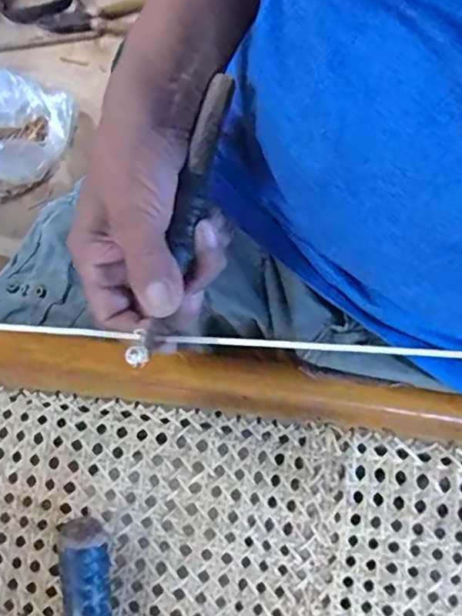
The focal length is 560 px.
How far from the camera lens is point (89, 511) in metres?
0.350

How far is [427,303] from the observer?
30.6 cm

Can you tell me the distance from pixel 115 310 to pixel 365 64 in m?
0.169

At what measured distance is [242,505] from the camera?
0.355 metres

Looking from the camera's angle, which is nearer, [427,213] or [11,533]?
[427,213]

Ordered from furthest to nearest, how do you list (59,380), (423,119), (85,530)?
1. (59,380)
2. (85,530)
3. (423,119)

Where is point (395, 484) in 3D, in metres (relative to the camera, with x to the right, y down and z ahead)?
(0.102, 0.111, 0.361)

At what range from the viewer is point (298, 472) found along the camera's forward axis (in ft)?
1.175

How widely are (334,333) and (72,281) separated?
0.182m

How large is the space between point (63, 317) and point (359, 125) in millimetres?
233

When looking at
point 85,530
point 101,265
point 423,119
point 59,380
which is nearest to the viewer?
point 423,119

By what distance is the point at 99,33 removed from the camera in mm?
602

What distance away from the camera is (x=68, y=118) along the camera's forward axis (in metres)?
0.524

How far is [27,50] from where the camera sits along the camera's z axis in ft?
1.927

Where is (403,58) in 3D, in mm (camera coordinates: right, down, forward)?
(73, -106, 246)

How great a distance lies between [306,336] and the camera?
36.7 centimetres

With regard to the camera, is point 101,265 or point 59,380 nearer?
point 101,265

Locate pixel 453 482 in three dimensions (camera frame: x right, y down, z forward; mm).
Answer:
(137, 109, 364)

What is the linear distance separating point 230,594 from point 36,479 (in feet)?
0.467

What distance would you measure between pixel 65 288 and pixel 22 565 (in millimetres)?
184

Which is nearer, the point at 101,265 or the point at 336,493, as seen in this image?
the point at 101,265

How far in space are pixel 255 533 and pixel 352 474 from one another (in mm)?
72

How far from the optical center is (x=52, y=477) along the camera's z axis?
35.1 cm
